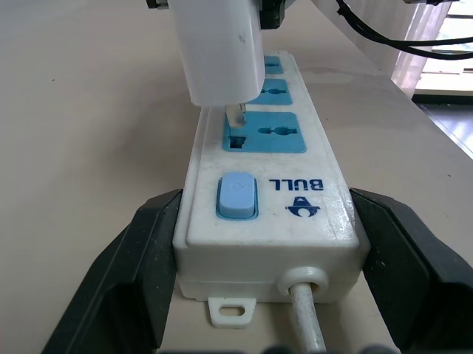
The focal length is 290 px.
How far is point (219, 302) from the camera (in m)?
0.089
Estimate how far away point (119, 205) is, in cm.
12.5
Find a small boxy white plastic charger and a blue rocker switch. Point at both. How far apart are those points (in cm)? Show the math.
Small boxy white plastic charger: at (218, 49), depth ≈ 7.9 cm
Blue rocker switch: at (236, 195), depth ≈ 9.0 cm
Difference across the image ≈ 4.1 cm
Depth difference = 9.0 - 7.9 = 1.1 cm
Straight-line distance = √(difference across the image² + depth difference²) = √(4.1² + 1.1²) = 4.2 cm
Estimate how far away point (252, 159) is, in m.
0.108
